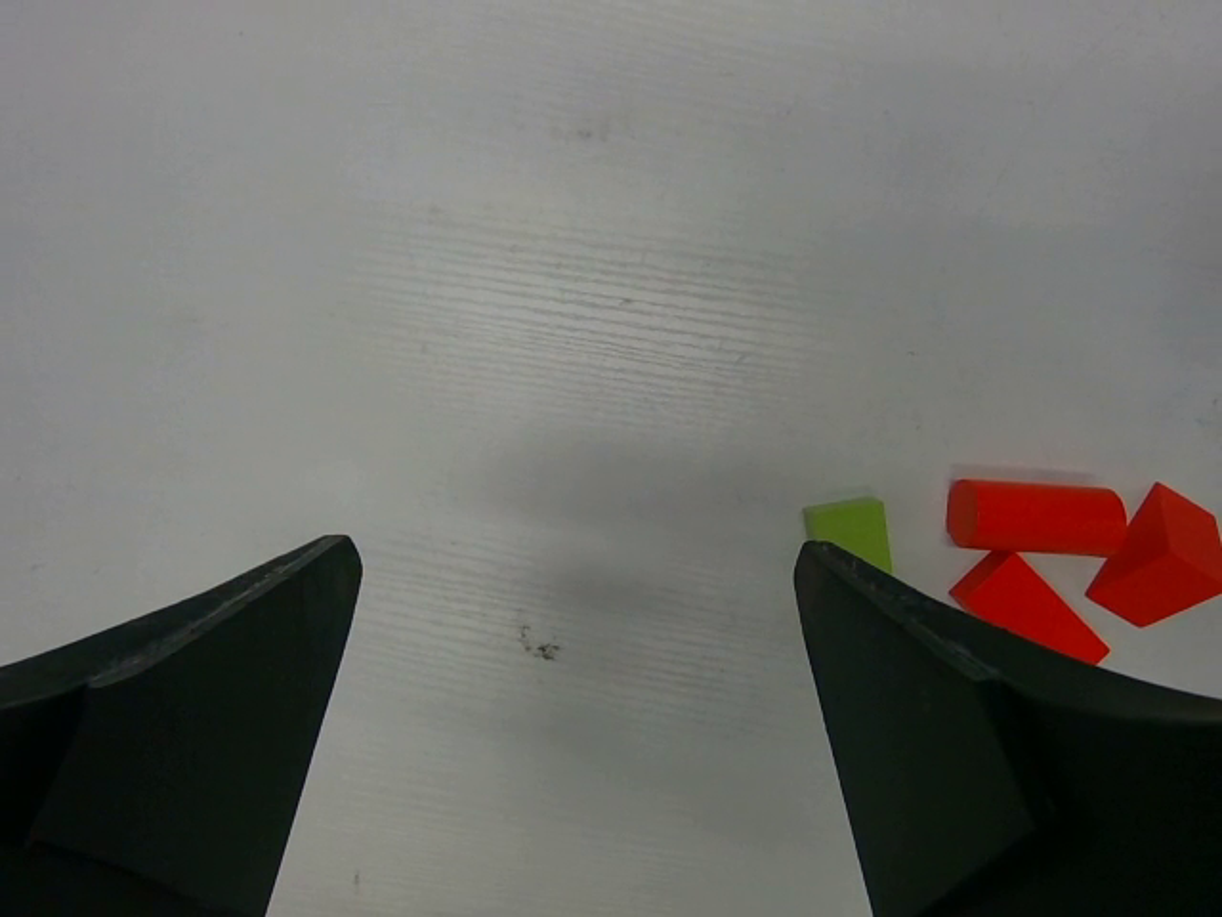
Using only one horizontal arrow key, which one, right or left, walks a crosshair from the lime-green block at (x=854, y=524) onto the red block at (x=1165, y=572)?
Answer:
right
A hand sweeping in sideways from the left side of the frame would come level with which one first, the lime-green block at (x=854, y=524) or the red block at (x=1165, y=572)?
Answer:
the lime-green block
